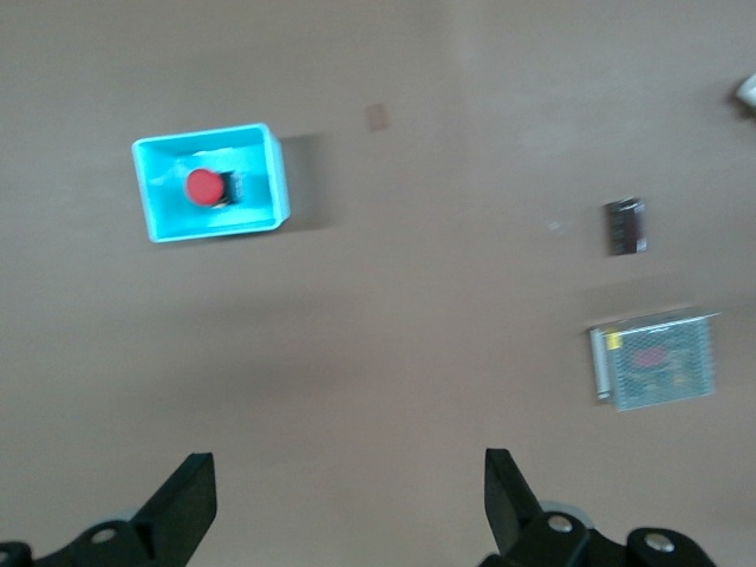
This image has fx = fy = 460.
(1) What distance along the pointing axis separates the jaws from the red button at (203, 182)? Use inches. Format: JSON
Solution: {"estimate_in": 12.8}
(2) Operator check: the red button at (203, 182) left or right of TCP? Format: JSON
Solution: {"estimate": "left"}
